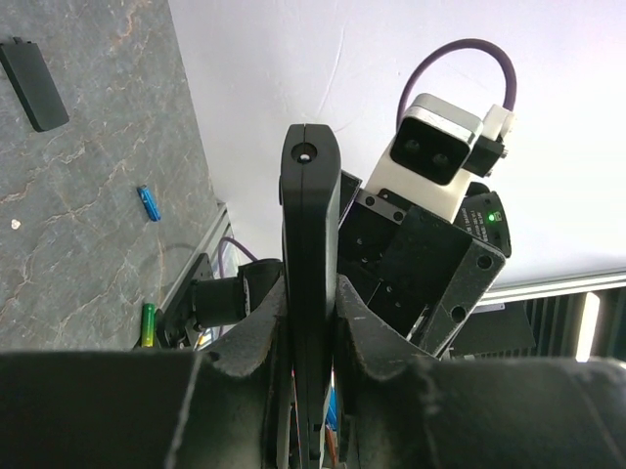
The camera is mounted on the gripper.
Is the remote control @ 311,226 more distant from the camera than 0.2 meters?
nope
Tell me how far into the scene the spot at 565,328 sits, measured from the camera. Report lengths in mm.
Roughly 2859 millimeters from the viewpoint.
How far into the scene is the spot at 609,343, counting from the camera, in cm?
It's roughly 245.7 centimeters from the lens.
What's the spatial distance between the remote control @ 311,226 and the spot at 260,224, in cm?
Best guess: 72.6 centimeters.
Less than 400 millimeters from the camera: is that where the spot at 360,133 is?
nope
